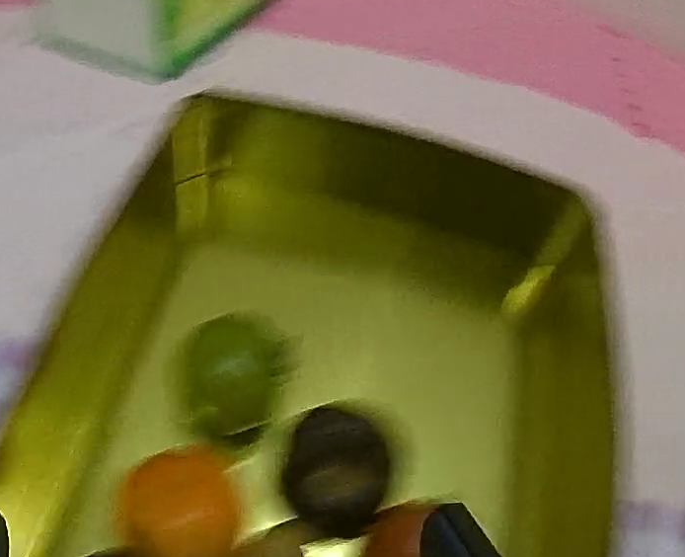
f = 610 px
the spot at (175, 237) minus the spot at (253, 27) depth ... -11.8 cm
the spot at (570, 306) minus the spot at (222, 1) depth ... -8.2 cm
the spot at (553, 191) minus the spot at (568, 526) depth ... 5.8 cm
